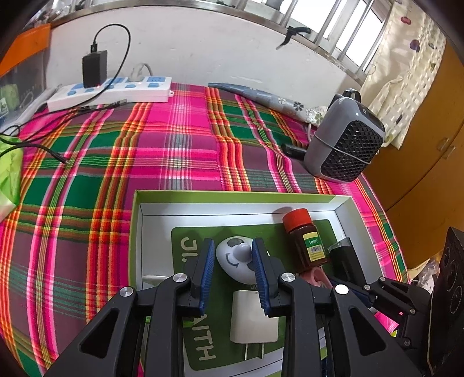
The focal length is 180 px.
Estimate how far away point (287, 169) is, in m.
0.238
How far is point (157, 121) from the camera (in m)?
0.220
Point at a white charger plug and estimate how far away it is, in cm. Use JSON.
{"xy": [255, 317], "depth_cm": 9.9}
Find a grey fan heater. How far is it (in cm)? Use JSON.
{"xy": [345, 145], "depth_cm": 19.4}
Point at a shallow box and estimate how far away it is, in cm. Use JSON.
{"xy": [238, 200], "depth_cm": 14.7}
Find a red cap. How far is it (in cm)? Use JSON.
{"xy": [297, 220], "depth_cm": 15.2}
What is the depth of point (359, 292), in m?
0.111
